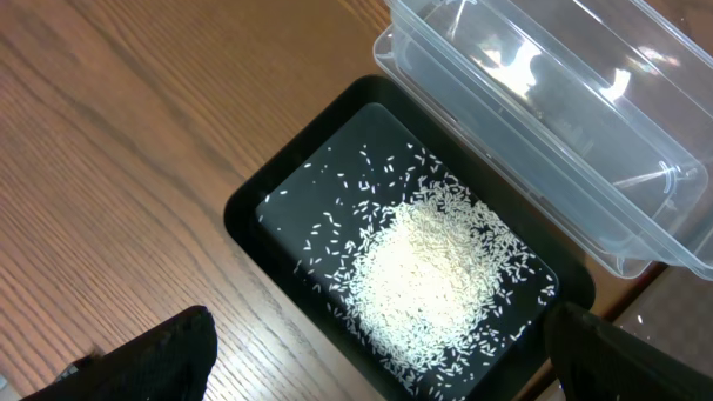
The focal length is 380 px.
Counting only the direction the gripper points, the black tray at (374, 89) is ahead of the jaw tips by 29 cm.
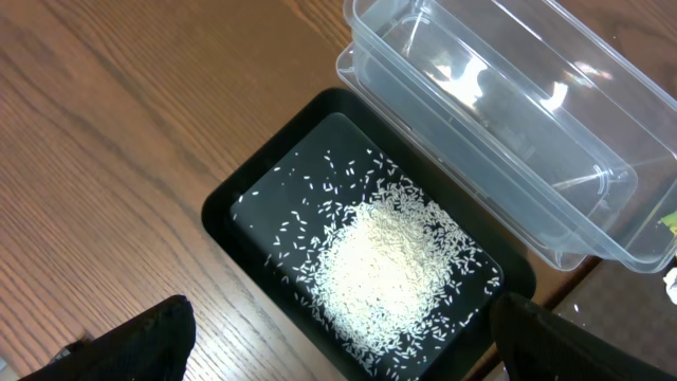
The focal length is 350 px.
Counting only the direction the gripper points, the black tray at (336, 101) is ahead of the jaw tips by 29 cm.
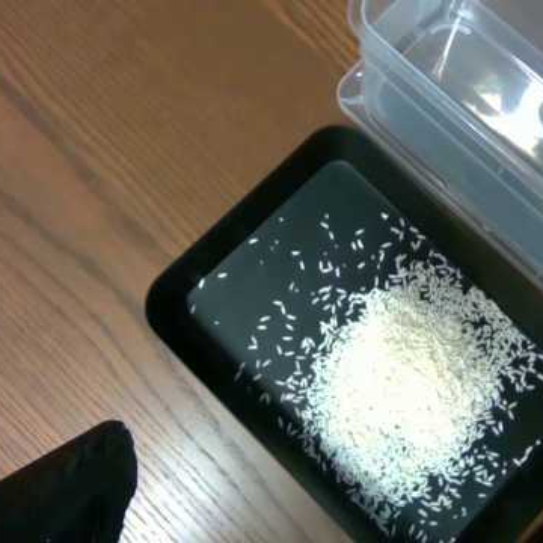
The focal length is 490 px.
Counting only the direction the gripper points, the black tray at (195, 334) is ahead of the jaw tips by 21 cm.
